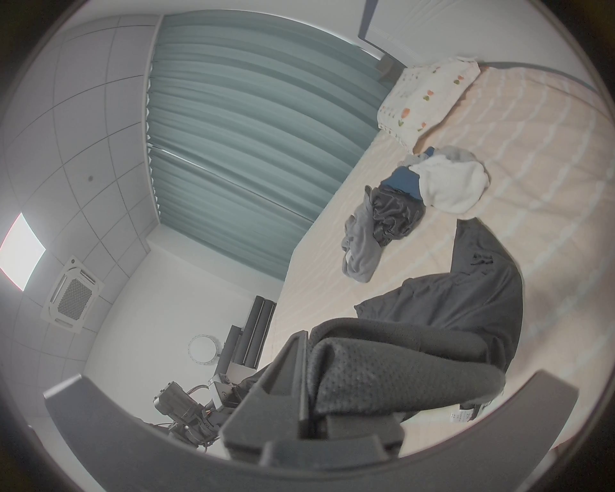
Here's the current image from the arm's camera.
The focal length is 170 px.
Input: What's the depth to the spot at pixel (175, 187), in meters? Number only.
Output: 1.965
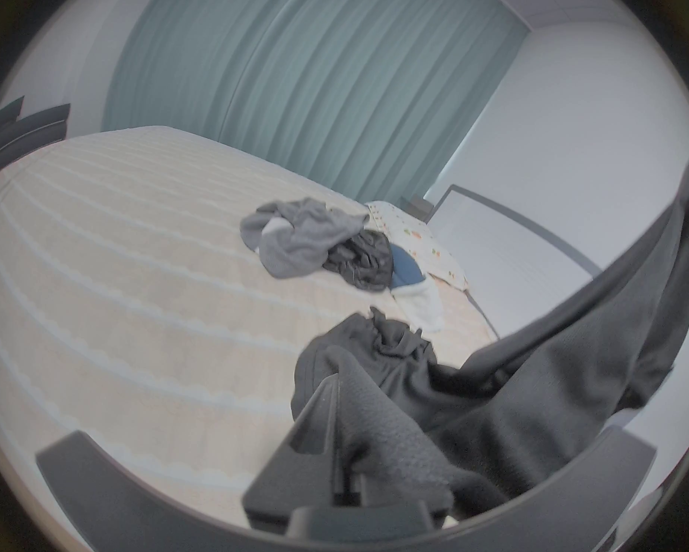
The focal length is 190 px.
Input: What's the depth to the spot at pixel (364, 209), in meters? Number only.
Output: 1.120
